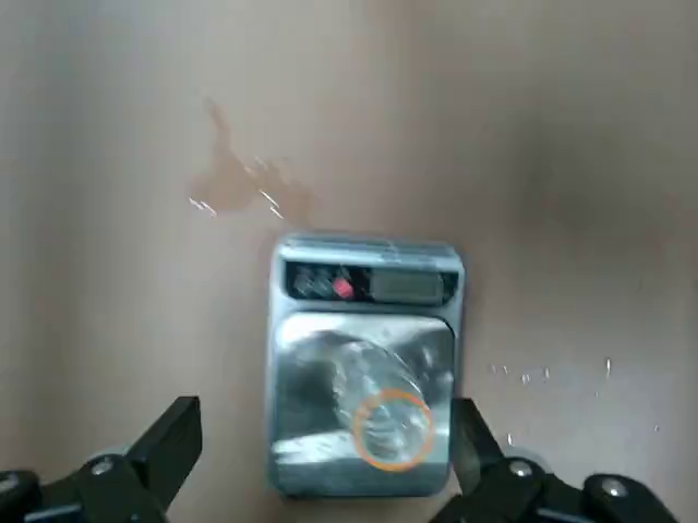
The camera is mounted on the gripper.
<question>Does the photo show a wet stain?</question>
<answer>Yep.</answer>
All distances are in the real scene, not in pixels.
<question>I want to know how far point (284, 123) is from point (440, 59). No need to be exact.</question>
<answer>14 centimetres.</answer>
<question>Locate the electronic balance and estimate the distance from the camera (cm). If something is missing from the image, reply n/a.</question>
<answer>(371, 286), 34 centimetres</answer>
